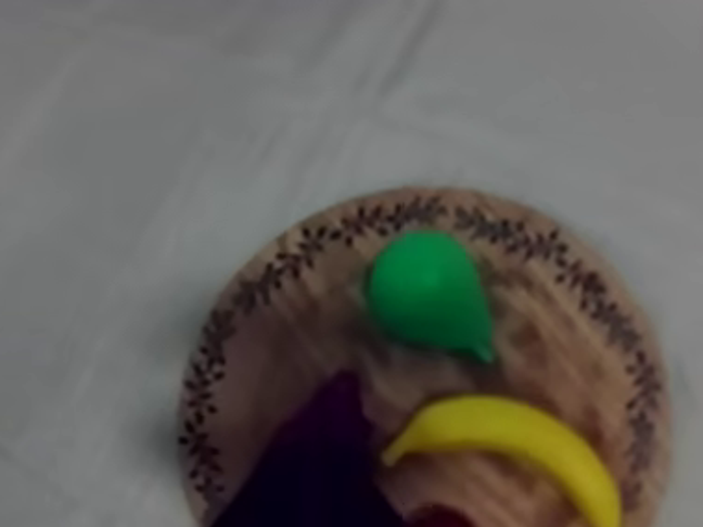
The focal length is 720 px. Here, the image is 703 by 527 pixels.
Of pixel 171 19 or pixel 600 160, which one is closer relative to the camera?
pixel 600 160

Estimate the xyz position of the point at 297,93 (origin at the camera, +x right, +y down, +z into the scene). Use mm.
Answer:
(-38, -122, 509)

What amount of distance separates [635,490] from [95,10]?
54.9 centimetres

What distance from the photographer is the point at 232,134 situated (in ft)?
1.654

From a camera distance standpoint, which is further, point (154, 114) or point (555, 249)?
point (154, 114)

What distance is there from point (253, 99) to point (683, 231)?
0.313 meters

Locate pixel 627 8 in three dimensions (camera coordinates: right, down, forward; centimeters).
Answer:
(20.8, -19.3, 49.0)

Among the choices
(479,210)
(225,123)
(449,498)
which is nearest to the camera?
(449,498)

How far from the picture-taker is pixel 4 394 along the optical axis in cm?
46.5

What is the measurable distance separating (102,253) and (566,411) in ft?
1.079

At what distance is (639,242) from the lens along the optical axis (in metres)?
0.444

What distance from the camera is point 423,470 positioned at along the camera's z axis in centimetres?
42.0

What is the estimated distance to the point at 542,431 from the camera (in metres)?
0.388

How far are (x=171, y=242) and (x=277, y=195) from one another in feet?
0.260

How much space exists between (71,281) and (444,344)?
26.3 centimetres

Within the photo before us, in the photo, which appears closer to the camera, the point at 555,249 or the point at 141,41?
the point at 555,249

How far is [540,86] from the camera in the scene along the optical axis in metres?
0.482

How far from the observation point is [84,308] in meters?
0.478

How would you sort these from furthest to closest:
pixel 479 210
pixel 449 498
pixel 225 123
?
pixel 225 123, pixel 479 210, pixel 449 498

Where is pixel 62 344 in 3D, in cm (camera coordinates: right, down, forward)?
(-20.1, 5.5, 47.2)

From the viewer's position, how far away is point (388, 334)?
0.447 meters

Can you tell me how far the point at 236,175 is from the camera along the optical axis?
49.4 cm

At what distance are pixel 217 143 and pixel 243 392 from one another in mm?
179
